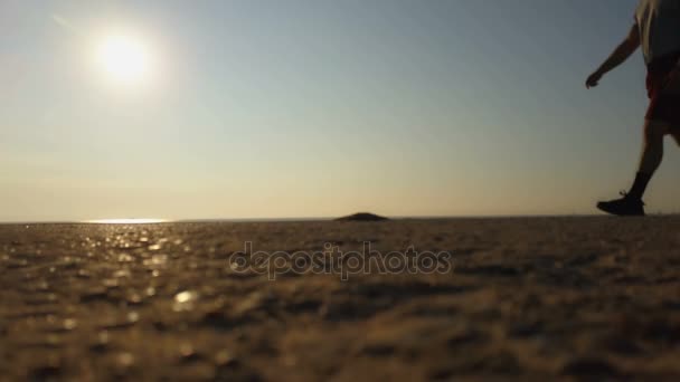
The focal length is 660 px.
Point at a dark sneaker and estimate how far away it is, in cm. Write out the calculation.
Location: (623, 207)
Endpoints: (597, 206), (643, 208)
Size in the image = sqrt((643 - 597)^2 + (208 - 206)^2) = 46 px
True size ≈ 31.2 cm
Depth = focal length * true size / size in the image = 660 * 31.2 / 46 = 447.7 cm
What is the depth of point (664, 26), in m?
4.219
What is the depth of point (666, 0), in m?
4.222
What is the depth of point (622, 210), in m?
4.457
